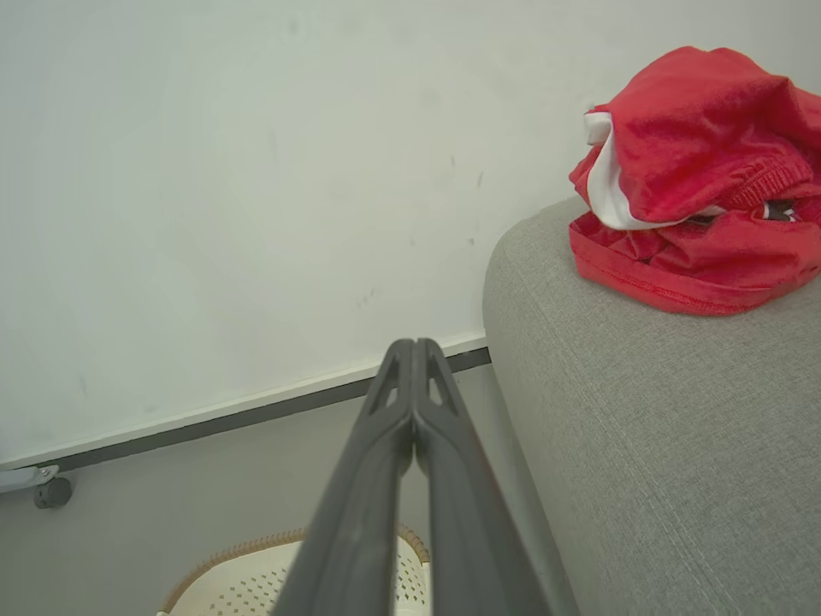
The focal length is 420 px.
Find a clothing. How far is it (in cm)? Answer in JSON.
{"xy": [740, 172], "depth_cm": 24.0}
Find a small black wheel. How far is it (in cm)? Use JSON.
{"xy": [56, 490], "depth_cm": 77.6}
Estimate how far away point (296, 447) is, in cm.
76.2
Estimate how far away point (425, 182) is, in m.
0.60
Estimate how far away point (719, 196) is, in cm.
24.9
